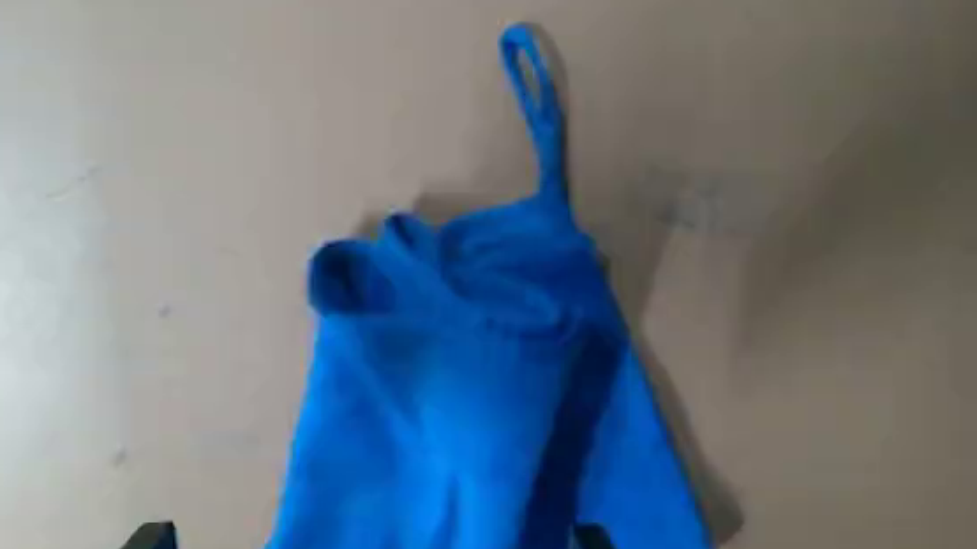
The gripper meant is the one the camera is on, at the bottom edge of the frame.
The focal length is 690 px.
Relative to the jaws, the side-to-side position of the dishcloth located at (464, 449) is 2.3cm right.
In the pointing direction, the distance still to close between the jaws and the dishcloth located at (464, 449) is 4.5cm.
